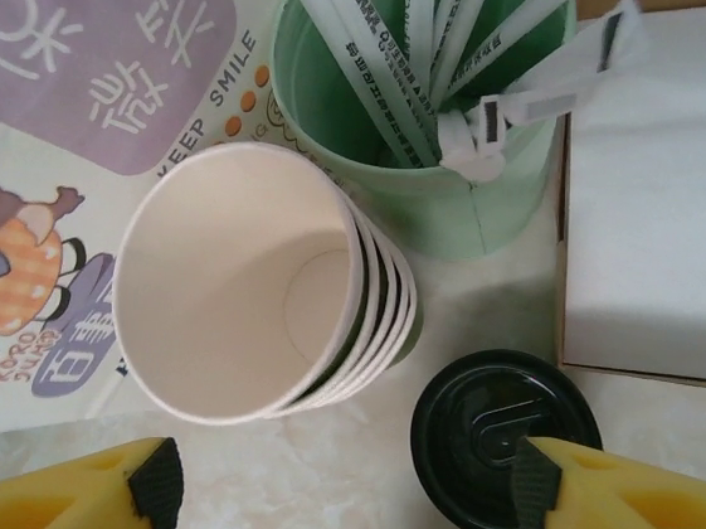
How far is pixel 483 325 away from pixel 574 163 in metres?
0.11

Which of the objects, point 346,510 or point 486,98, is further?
point 346,510

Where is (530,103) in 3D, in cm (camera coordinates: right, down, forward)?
(3.7, -3.3, 10.3)

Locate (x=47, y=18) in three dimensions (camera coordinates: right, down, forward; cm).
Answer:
(-7.8, -6.3, 12.5)

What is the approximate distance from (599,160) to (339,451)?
231 mm

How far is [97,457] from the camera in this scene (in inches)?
3.14

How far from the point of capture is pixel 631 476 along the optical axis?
0.237 feet

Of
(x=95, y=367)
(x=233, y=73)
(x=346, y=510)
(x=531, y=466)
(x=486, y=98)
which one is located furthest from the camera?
(x=346, y=510)

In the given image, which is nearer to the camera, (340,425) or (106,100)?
(106,100)

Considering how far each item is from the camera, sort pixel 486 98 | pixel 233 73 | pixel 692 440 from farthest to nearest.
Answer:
1. pixel 692 440
2. pixel 233 73
3. pixel 486 98

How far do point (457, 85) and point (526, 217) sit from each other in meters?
0.09

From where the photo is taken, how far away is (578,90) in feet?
0.33

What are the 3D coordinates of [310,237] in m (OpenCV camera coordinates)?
(-0.020, -0.013, 0.235)

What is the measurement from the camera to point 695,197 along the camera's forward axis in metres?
0.26

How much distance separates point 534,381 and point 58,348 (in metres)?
0.21

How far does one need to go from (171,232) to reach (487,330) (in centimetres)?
19.2

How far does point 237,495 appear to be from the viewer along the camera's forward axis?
0.33 metres

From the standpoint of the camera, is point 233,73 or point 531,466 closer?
point 531,466

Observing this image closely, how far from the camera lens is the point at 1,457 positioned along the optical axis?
391 mm

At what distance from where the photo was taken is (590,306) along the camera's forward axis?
0.27m

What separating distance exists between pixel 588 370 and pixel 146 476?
0.25 metres

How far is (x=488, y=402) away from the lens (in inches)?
10.13

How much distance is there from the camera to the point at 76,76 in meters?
0.14
